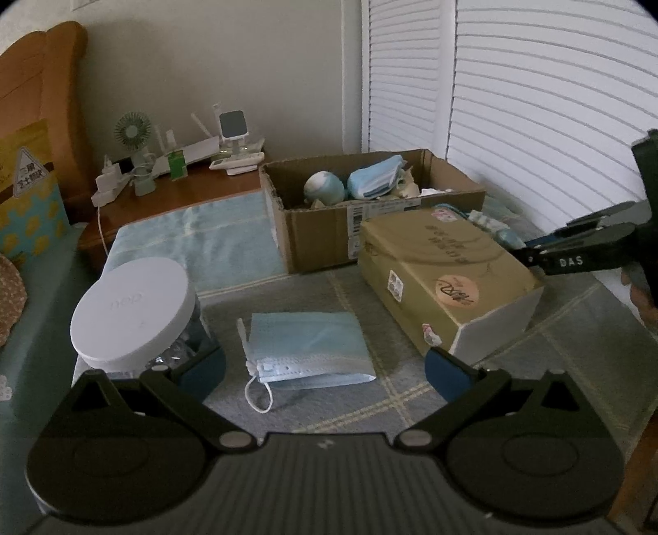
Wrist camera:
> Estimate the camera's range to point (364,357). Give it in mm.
about 201 millimetres
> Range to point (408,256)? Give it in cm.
about 21 centimetres
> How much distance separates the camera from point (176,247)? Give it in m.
about 0.34 metres
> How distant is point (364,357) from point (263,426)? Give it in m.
about 0.08 metres
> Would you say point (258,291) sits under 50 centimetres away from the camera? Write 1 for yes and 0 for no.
1
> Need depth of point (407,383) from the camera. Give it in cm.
about 20 centimetres
